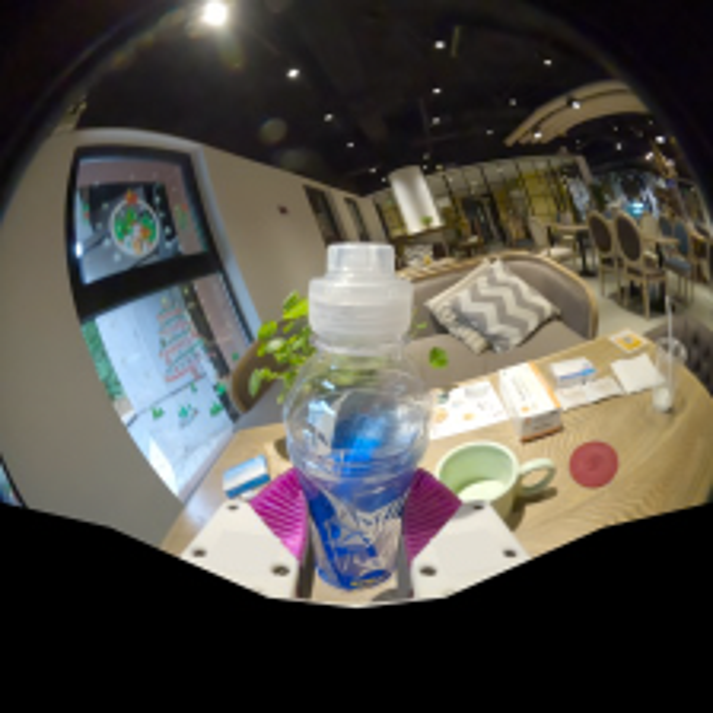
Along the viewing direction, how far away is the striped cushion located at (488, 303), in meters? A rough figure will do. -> about 1.16 m
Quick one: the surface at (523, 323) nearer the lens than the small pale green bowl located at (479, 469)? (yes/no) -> no
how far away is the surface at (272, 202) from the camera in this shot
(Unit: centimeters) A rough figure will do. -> about 238 cm
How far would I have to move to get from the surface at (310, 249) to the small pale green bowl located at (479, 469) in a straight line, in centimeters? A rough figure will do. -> about 309 cm
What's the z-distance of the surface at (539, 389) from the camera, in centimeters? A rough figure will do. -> about 39 cm
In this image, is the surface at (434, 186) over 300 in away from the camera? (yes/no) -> no
